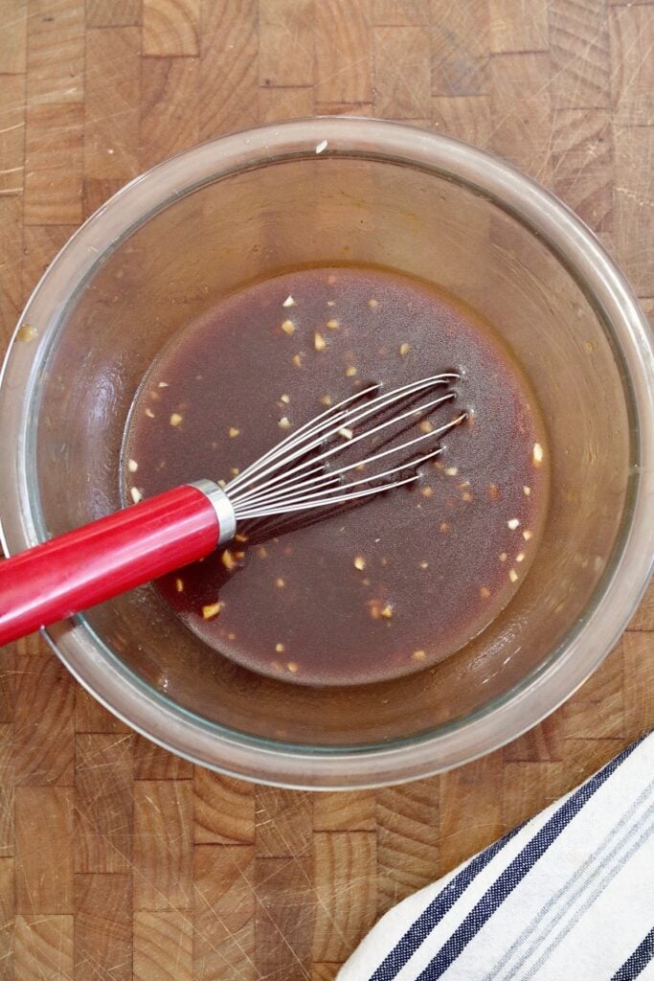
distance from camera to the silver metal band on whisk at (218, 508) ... 46.5 cm
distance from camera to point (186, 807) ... 50.5 cm
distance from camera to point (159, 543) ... 45.0 cm
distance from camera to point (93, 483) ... 51.7 cm
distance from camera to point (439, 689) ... 50.3 cm
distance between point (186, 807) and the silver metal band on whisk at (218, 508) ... 11.5 cm
